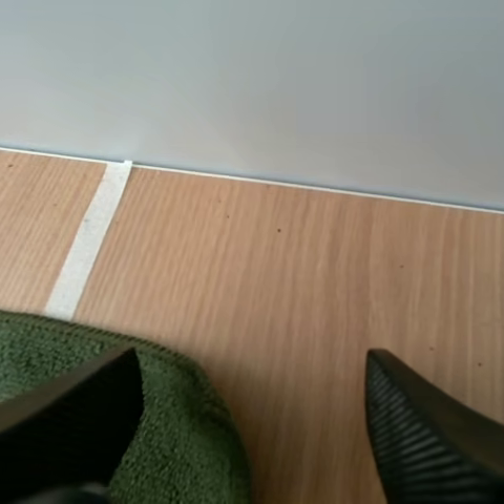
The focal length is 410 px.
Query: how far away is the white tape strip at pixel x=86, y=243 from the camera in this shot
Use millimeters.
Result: Close to 157 millimeters.
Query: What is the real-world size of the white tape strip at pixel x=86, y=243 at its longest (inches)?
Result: It's 2.6 inches long.
